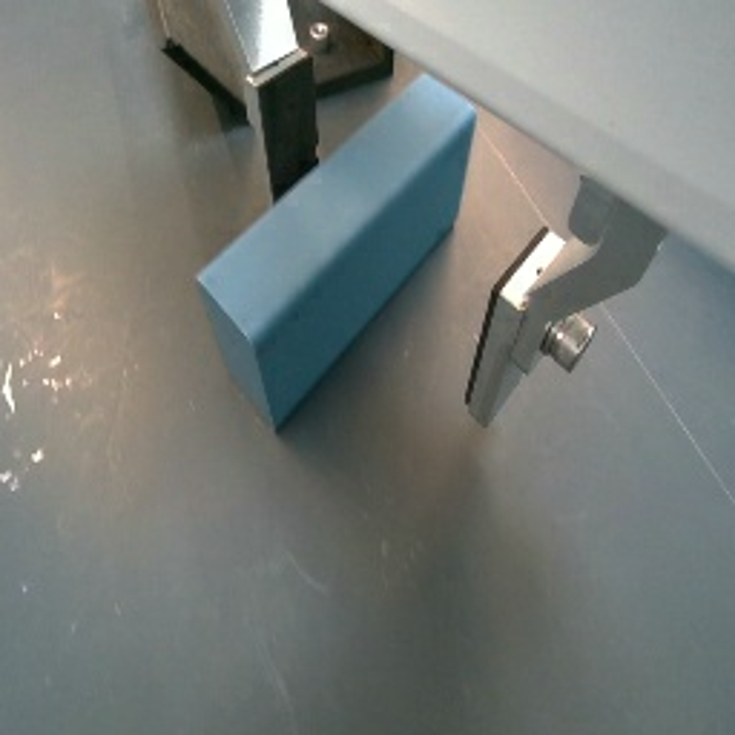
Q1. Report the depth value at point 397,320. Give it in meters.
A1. 0.167

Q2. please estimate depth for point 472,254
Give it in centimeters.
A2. 18.0

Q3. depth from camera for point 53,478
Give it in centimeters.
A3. 14.1

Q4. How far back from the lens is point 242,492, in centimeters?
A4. 14.0

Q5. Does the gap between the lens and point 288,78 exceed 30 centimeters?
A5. No.

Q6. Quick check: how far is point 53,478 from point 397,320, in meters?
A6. 0.121

